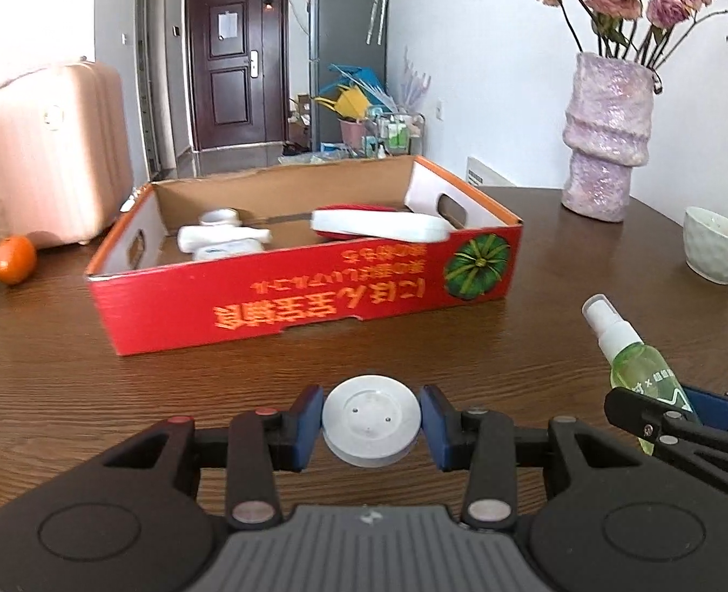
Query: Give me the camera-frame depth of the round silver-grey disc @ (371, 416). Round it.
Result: about 5 inches
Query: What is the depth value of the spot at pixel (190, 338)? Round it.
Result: about 11 inches
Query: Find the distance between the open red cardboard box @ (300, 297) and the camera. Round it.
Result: about 11 inches
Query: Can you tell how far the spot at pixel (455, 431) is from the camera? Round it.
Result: about 4 inches
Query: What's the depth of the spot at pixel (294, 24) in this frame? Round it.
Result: about 146 inches
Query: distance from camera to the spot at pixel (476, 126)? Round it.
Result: about 55 inches
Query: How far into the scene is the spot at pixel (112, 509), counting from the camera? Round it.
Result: about 2 inches
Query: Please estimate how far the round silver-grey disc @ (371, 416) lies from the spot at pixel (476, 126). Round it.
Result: about 59 inches
